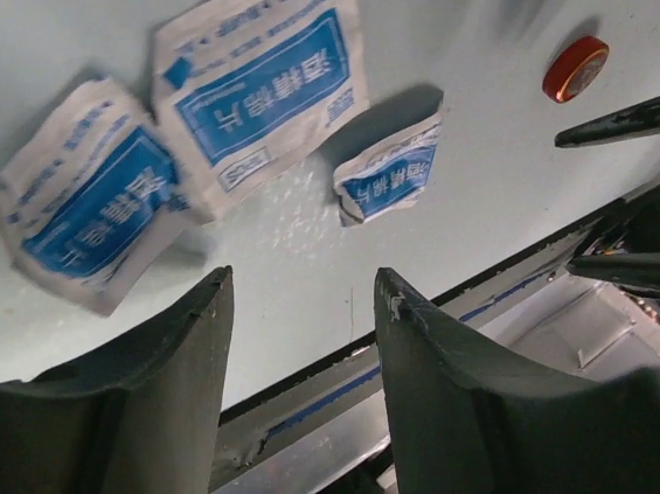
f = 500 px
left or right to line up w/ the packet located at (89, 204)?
left
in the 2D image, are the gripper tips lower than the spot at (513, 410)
no
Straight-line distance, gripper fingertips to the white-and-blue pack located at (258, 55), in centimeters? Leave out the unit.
7.0
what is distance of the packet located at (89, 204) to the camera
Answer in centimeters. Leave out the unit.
10.2
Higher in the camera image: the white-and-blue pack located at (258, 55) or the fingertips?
the white-and-blue pack located at (258, 55)
